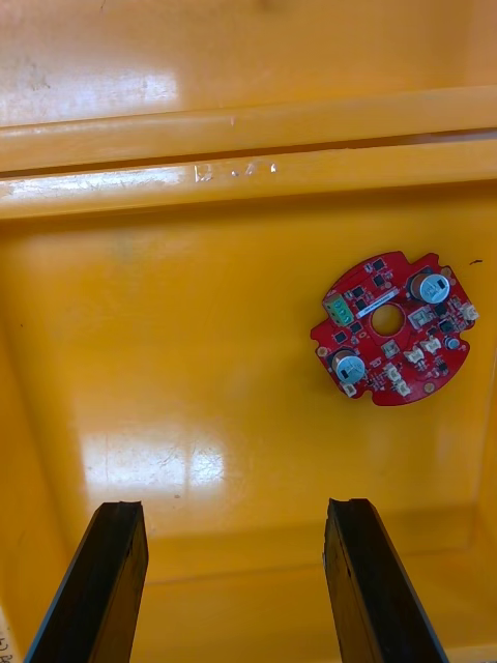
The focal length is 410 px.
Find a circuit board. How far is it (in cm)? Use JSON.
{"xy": [396, 328], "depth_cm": 24.4}
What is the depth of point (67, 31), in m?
0.19
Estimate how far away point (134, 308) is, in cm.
23.6
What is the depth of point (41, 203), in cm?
15.7
